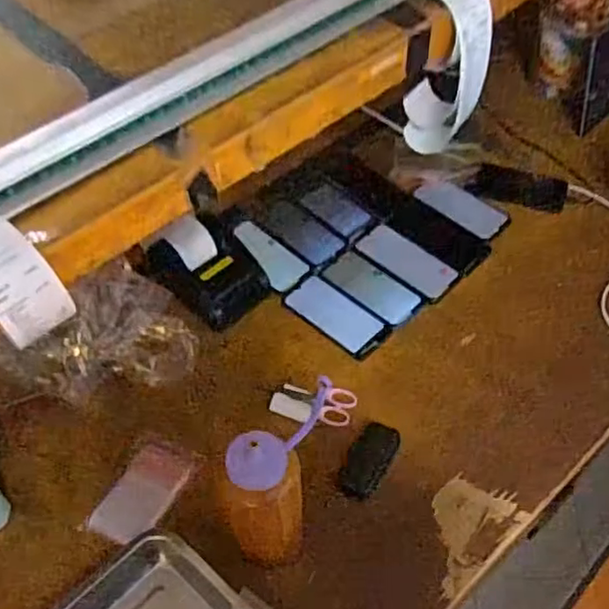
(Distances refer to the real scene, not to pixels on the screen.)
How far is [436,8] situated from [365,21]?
3.32 inches

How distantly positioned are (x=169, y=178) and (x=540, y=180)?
75.4 centimetres

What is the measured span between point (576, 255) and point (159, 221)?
0.710 metres

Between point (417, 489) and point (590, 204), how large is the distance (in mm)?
584

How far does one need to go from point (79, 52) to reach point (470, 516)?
25.73 inches

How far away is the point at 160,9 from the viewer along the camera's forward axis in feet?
2.330

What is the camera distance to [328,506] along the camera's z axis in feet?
2.526

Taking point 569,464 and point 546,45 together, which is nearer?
point 569,464

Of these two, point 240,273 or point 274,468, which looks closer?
point 274,468

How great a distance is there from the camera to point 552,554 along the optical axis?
4.251 feet

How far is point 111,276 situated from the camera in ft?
2.773

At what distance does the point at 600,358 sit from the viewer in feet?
3.008

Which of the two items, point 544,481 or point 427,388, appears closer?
point 544,481

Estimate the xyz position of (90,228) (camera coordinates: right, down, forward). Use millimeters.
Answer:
(-168, -52, 538)

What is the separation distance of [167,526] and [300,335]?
34.4cm

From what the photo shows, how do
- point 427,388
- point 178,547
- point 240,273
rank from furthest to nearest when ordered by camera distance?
point 240,273 → point 427,388 → point 178,547

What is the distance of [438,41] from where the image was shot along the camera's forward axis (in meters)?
0.728

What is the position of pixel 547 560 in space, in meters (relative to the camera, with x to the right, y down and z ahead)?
(0.545, 0.570, 1.298)

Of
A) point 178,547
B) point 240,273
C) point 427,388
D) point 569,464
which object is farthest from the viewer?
point 240,273

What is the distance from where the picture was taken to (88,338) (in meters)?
0.840

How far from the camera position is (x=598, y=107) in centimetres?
137.9

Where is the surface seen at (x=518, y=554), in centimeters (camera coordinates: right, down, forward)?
(49.4, 57.3, 134.2)

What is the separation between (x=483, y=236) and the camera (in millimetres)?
1065
